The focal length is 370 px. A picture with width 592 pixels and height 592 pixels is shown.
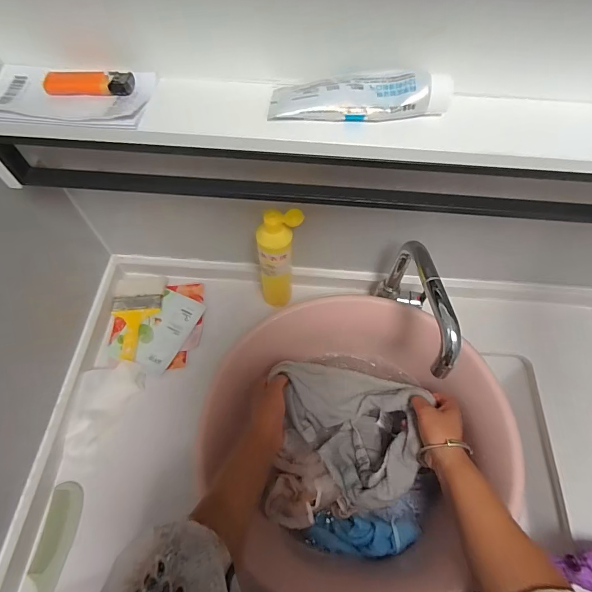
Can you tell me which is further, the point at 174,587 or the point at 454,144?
the point at 454,144

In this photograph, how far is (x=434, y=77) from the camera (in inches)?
13.09

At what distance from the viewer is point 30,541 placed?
1.684 ft

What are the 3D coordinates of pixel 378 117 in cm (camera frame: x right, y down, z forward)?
(7.7, -16.6, 34.6)

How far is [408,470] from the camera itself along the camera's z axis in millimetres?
544

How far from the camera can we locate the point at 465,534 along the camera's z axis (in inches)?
15.90

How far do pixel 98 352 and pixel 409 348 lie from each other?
0.541m

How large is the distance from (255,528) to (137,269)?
1.644 feet

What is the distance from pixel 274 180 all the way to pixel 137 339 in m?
0.393

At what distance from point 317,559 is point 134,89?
62.9 centimetres

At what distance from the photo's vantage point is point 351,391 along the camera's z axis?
0.585m

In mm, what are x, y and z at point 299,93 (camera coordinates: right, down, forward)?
(3, -190, 349)

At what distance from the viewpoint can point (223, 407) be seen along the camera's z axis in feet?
1.832

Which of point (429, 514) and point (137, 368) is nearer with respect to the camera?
point (429, 514)

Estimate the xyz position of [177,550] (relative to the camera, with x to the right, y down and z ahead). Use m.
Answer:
(-0.111, 0.239, 0.350)

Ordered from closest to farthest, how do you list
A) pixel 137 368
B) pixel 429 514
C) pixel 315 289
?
1. pixel 429 514
2. pixel 137 368
3. pixel 315 289

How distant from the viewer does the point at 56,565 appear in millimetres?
513

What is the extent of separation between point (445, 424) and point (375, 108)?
395 mm

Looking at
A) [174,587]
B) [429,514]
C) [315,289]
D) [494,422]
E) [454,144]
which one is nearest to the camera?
[174,587]

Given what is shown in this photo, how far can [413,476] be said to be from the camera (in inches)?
21.32

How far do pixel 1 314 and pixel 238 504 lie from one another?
0.405 m

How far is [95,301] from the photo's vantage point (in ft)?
2.212

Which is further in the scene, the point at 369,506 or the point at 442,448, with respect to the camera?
the point at 369,506
